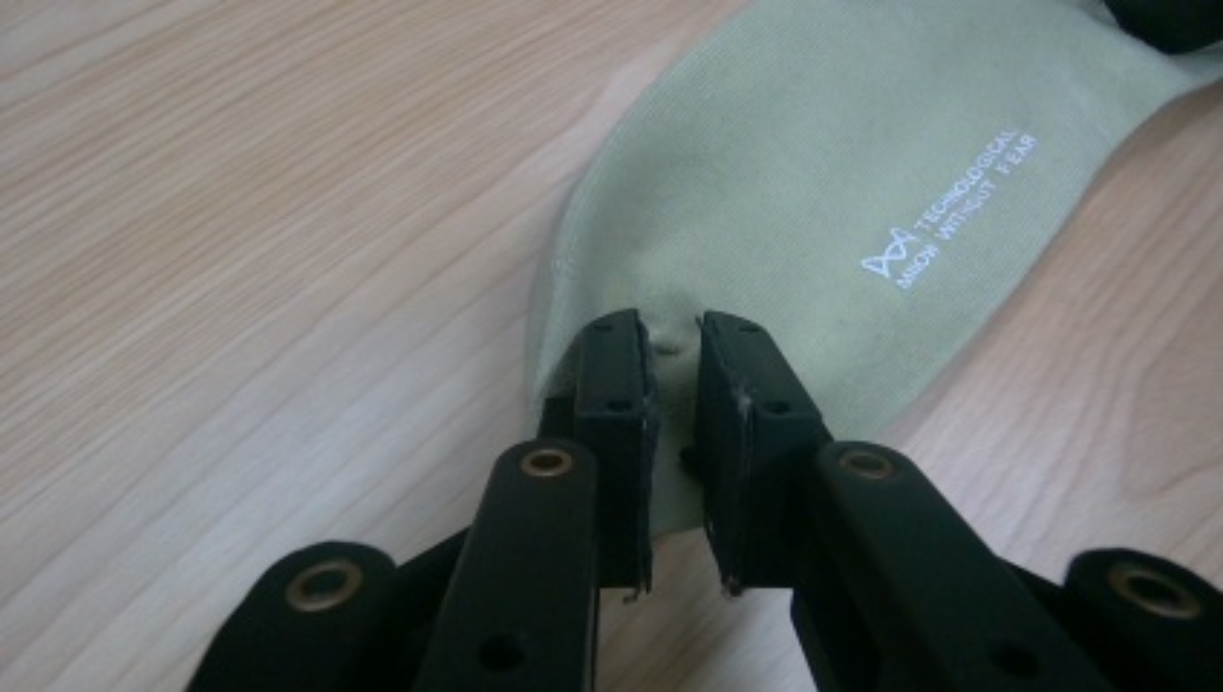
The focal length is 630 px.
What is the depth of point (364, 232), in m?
0.12
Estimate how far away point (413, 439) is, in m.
0.11
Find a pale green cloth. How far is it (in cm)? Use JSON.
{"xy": [837, 180], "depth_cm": 11.6}
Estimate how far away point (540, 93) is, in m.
0.14
